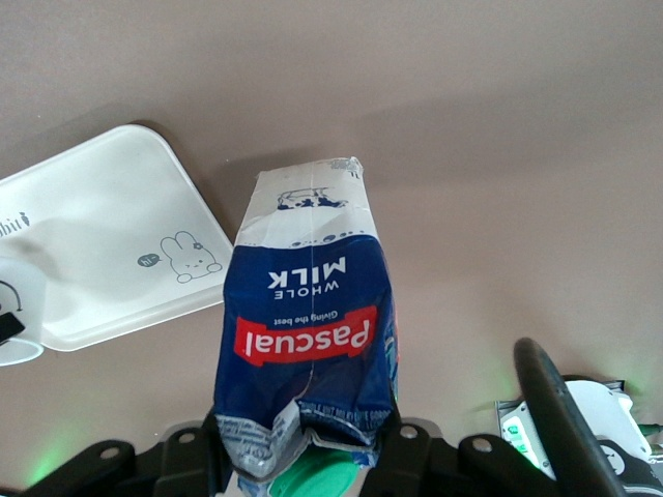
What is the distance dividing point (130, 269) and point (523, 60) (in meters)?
0.46

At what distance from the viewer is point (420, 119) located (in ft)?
1.22

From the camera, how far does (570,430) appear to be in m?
0.13

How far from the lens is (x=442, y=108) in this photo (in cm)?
36.7

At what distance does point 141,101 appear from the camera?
14.23 inches

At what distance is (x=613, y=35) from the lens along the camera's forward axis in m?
0.33

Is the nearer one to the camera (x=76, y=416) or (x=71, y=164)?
(x=71, y=164)

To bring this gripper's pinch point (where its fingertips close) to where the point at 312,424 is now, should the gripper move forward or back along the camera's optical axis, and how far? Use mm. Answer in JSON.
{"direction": "back", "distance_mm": 42}

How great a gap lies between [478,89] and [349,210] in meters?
0.23

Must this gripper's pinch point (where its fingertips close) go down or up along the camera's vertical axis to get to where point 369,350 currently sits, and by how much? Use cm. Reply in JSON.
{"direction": "up", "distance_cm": 2.6}

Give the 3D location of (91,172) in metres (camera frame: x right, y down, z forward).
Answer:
(-0.239, -0.077, 0.393)

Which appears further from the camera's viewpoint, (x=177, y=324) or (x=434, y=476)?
(x=177, y=324)

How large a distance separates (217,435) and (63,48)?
36.9 cm

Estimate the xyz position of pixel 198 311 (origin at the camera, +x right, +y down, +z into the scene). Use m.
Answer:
(-0.170, 0.077, 0.501)

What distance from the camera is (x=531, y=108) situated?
1.204 ft

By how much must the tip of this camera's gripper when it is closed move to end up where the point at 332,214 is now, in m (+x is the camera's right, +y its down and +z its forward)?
(0.010, -0.078, 0.047)

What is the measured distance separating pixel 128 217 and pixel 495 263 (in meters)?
0.41

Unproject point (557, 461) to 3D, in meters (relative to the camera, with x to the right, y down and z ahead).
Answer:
(0.073, 0.069, 0.129)

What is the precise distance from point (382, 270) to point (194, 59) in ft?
0.93

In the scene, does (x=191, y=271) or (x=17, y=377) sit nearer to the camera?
(x=191, y=271)

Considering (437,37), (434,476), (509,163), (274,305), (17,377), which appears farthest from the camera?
(17,377)

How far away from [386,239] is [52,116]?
34.8cm

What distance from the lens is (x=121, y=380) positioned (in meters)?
0.58

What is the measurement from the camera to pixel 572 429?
0.13 m

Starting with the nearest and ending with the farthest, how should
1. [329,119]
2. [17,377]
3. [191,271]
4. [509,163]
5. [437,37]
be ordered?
[437,37] → [329,119] → [509,163] → [191,271] → [17,377]

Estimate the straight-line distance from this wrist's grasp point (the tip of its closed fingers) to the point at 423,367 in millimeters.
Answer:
437

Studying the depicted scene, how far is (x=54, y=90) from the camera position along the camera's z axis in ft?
1.17
